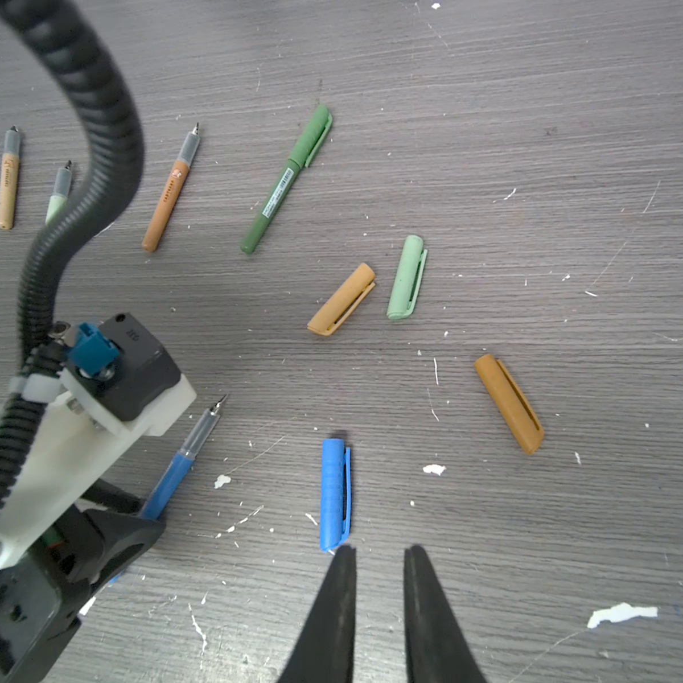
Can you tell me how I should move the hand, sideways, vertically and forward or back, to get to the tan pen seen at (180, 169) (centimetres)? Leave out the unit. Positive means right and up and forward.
(-17.0, 6.6, 30.2)
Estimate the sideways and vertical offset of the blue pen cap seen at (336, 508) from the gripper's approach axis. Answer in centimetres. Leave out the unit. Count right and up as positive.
(-2.4, -9.2)
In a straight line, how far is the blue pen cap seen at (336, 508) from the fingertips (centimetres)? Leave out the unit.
13.6
